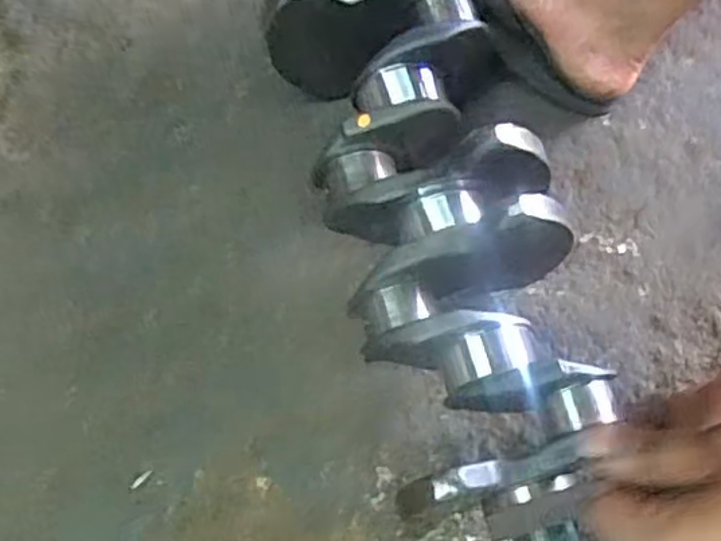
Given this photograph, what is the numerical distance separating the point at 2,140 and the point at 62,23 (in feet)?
0.376

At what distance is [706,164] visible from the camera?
63.4 cm

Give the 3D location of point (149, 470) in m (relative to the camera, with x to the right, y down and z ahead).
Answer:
(-0.150, 0.151, 0.625)

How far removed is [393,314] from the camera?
0.535m

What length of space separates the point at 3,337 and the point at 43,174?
135 mm

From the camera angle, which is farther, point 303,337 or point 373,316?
point 303,337

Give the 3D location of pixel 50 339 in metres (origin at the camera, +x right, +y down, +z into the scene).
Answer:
(-0.229, 0.058, 0.677)

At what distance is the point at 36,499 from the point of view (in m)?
0.624

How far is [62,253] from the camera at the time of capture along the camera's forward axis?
0.699 meters

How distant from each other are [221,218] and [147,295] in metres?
0.083

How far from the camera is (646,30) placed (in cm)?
60.2

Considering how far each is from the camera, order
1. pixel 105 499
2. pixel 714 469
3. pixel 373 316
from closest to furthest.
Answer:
pixel 714 469 < pixel 373 316 < pixel 105 499

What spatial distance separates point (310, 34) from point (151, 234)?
0.665 ft

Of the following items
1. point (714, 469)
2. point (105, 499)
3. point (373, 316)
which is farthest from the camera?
point (105, 499)

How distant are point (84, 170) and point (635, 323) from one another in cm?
45.7

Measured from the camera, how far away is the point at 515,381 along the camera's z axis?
19.35 inches

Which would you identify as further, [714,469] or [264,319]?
[264,319]

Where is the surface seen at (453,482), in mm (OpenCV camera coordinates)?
(55, 124, 454)

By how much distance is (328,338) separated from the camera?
0.639m

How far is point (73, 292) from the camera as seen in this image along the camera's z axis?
0.688 meters

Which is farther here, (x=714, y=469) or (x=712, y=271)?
(x=712, y=271)

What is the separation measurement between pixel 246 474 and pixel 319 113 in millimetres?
297

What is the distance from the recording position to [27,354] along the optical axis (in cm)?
67.6
